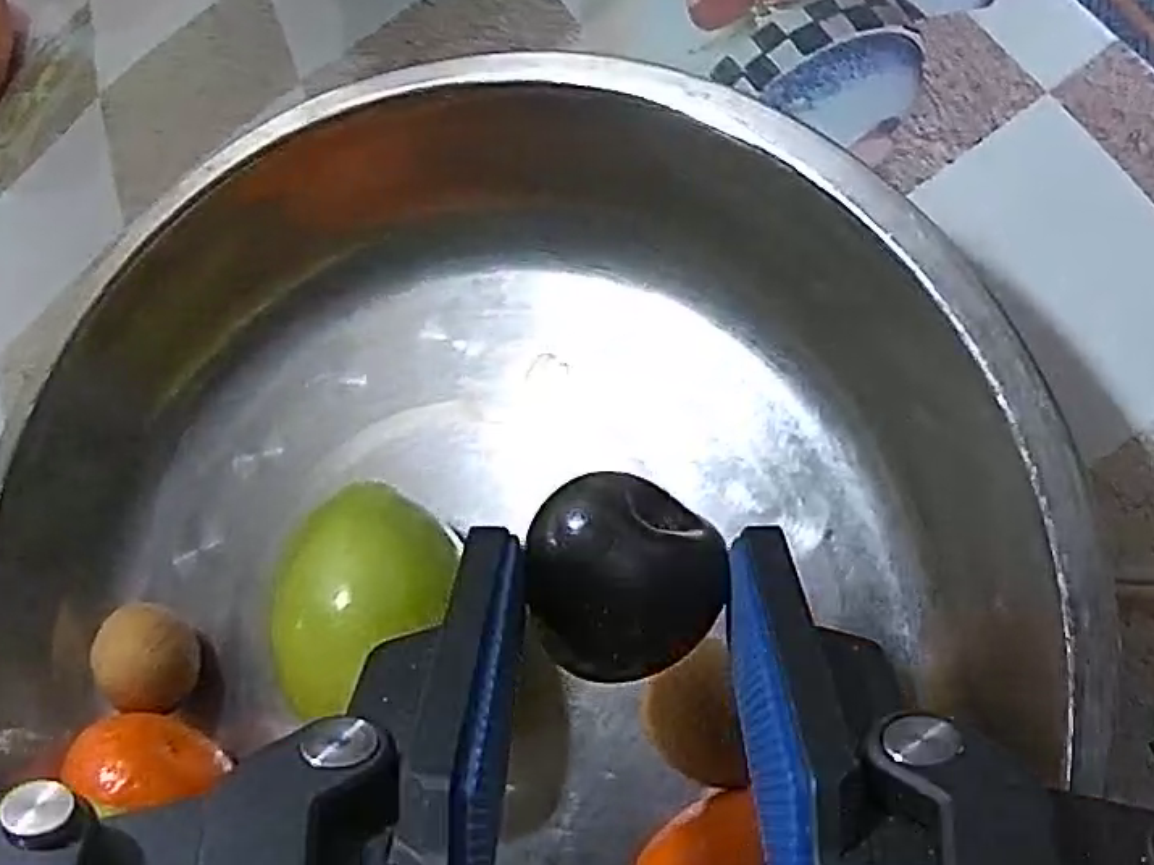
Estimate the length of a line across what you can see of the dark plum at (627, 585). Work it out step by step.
True size ≈ 2.7 cm
Edge pixels: (627, 473), (627, 683)
Size in the image = 683 - 473 = 210 px
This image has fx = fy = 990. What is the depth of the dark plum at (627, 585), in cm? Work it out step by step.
Depth = focal length * true size / size in the image = 990 * 2.7 / 210 = 12.7 cm
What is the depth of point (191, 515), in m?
0.213
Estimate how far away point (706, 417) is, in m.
0.179
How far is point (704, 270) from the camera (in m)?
0.182
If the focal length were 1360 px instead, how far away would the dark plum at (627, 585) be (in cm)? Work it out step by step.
Depth = focal length * true size / size in the image = 1360 * 2.7 / 210 = 17.5 cm
